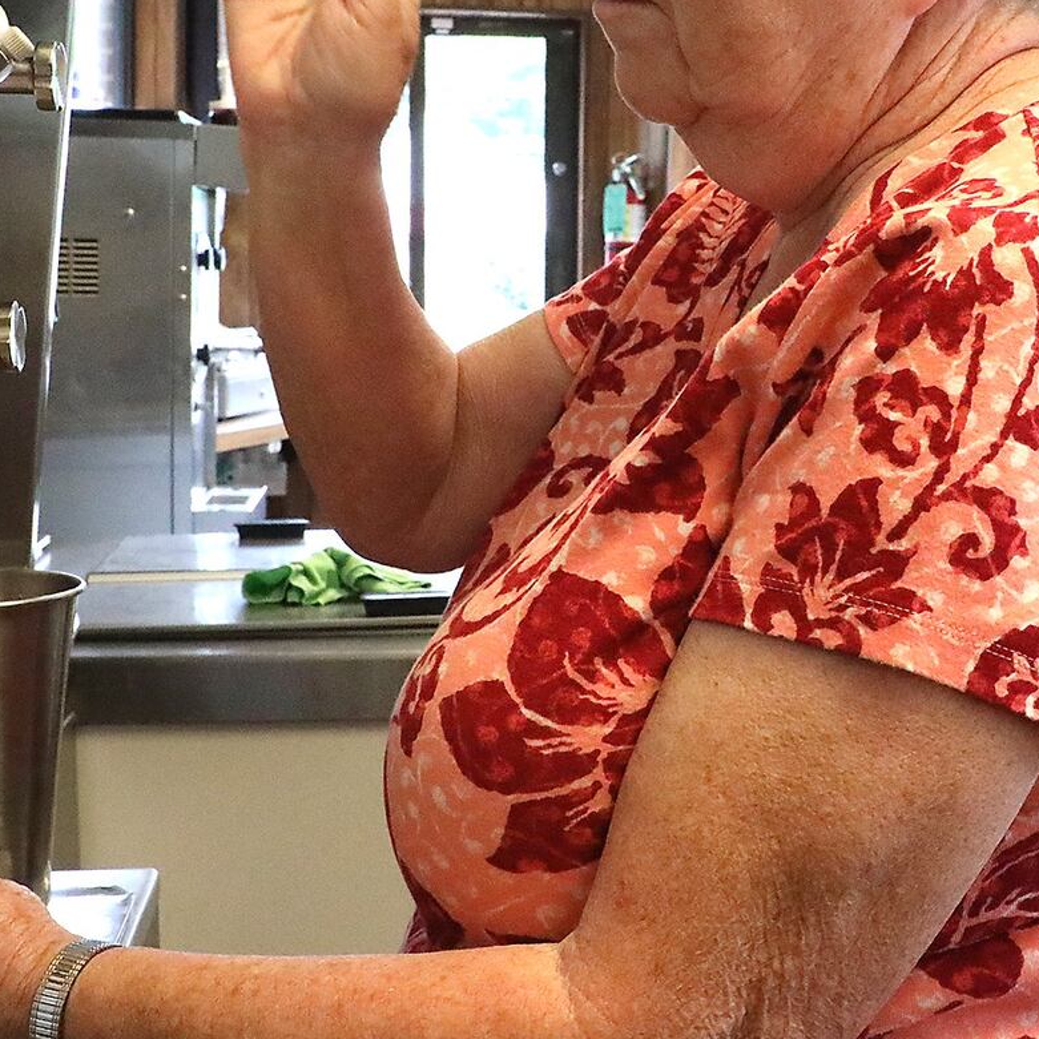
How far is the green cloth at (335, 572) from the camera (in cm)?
179.4
